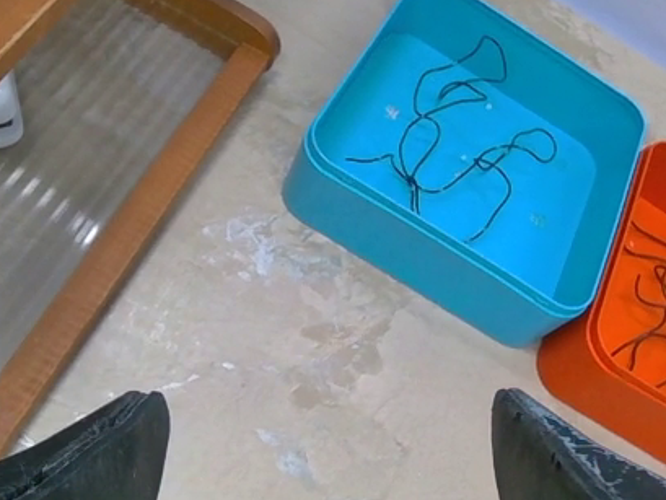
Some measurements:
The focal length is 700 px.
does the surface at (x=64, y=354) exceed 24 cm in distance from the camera yes
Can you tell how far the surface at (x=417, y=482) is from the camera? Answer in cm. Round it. 37 cm
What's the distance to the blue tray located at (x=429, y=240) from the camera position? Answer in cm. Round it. 38 cm
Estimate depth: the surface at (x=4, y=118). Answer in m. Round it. 0.35 m
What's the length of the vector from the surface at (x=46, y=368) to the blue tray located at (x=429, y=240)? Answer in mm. 201 mm
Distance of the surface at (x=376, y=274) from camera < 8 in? no
